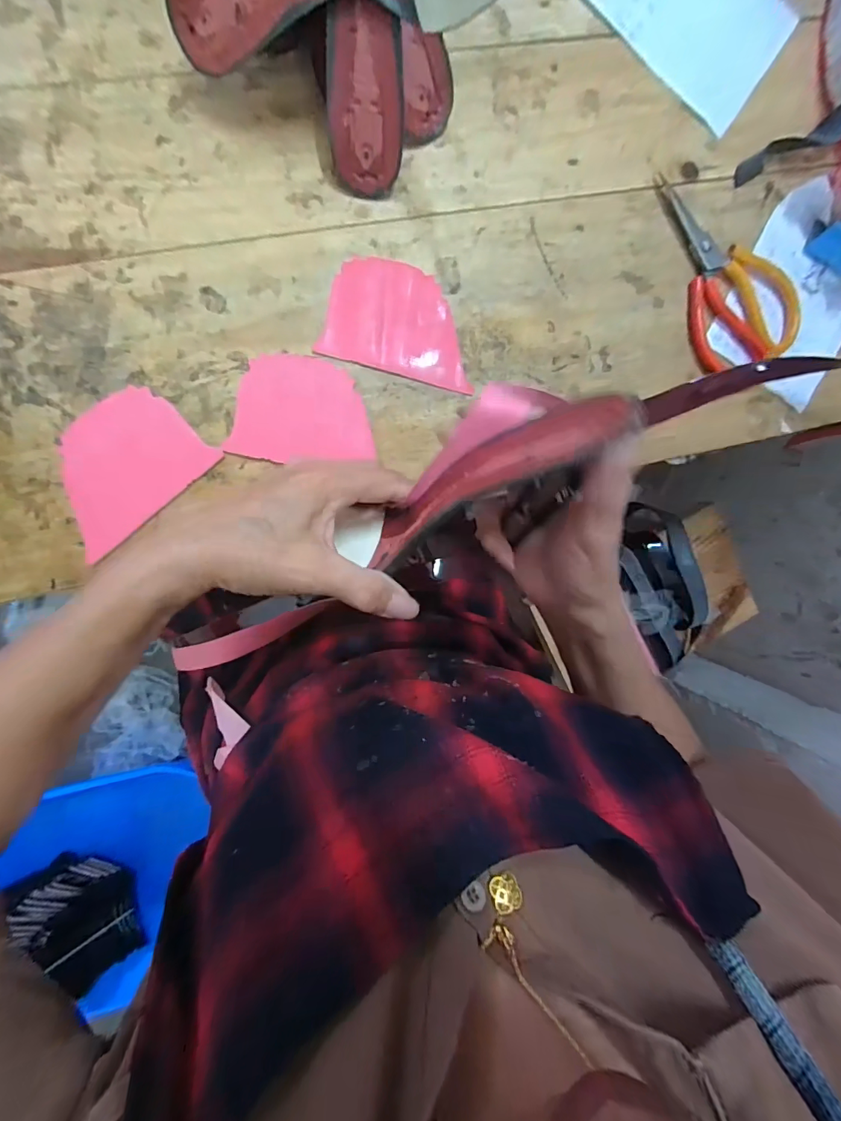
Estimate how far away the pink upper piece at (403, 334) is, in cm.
36.5
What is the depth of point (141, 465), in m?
0.337
